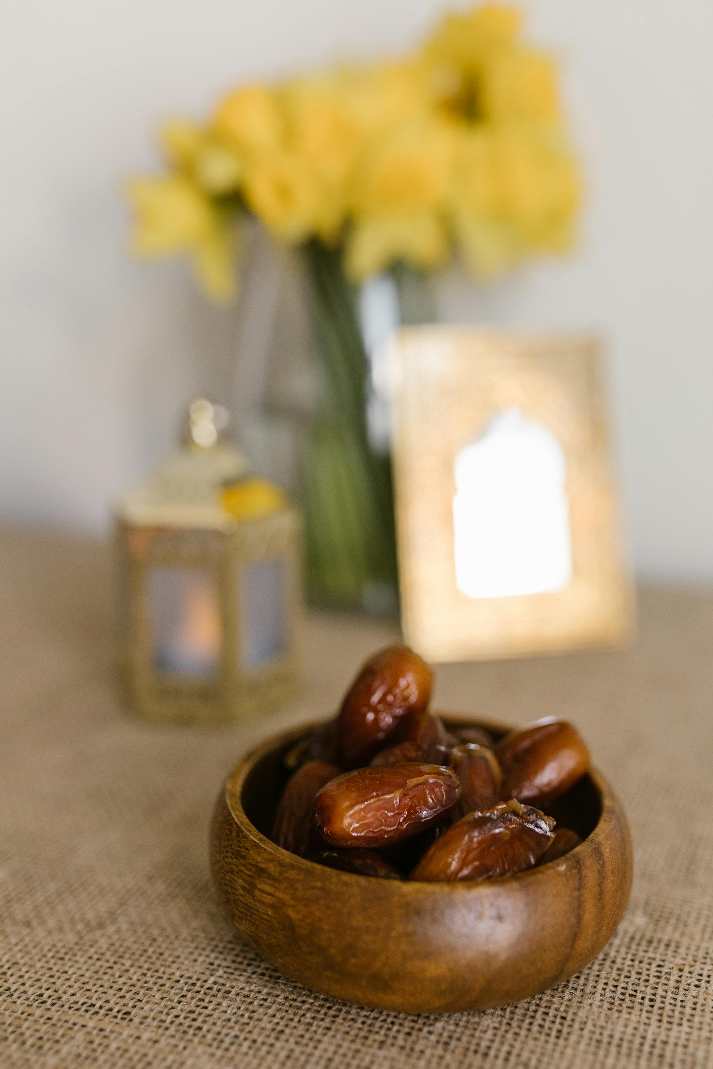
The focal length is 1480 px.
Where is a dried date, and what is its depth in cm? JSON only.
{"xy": [488, 844], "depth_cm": 40.1}
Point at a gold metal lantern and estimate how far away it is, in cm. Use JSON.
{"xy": [206, 585], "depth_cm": 60.6}
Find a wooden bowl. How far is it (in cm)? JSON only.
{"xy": [419, 916], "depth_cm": 38.7}
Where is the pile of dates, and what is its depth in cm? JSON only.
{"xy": [424, 786], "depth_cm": 41.2}
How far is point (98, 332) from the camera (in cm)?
95.1
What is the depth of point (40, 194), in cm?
94.7
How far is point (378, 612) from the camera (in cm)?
75.2
